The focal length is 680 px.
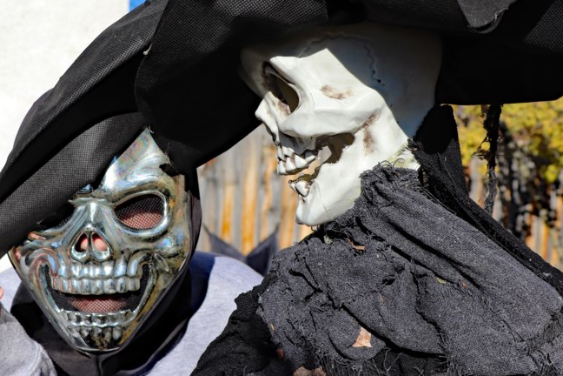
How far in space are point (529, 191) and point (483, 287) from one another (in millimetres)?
5786

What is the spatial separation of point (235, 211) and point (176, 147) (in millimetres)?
4003

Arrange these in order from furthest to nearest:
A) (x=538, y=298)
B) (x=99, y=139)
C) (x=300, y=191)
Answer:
1. (x=99, y=139)
2. (x=300, y=191)
3. (x=538, y=298)

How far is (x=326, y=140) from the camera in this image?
1.34 m

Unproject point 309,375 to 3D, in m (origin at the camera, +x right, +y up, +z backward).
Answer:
(0.05, -0.35, -1.30)

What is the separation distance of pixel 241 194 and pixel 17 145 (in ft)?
13.3

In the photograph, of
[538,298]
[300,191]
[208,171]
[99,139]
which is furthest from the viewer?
[208,171]

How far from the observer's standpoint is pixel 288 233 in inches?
230

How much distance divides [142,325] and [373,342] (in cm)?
79

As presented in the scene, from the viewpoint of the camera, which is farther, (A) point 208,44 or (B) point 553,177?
(B) point 553,177

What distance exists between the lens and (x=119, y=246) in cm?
175

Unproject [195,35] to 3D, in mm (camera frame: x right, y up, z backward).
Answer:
(-168, 296, -1321)

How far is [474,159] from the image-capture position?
19.6 ft

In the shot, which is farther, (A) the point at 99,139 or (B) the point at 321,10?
(A) the point at 99,139

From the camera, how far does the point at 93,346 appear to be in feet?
5.81

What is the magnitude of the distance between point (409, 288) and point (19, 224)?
102cm

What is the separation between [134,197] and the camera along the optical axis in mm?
1778

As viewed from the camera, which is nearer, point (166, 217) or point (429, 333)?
point (429, 333)

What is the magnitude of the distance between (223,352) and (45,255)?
0.62 metres

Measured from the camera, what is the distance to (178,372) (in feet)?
6.60

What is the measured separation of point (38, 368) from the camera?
1784 mm

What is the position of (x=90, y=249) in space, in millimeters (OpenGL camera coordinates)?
(-483, -155, -1749)

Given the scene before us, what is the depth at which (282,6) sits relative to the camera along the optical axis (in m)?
1.23
